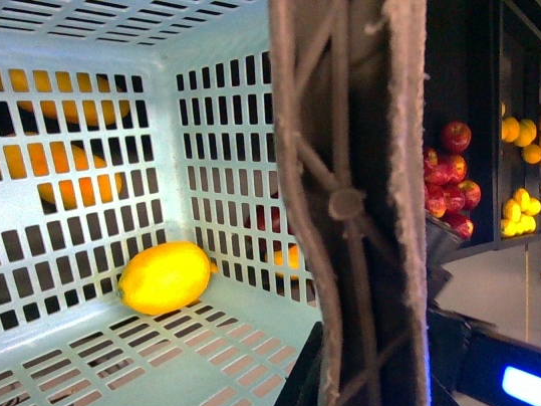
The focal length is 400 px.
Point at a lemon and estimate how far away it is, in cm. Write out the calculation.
Location: (164, 276)
Edge pixels: (121, 295), (210, 261)
Size in pixels = sqrt((210 - 121)**2 + (295 - 261)**2) = 95 px
True size ~ 7.5 cm
Distance = focal length * true size / size in pixels = 400 * 7.5 / 95 = 31.6 cm
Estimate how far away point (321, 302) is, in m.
0.075
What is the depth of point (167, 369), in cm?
27.7
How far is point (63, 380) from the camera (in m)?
0.264
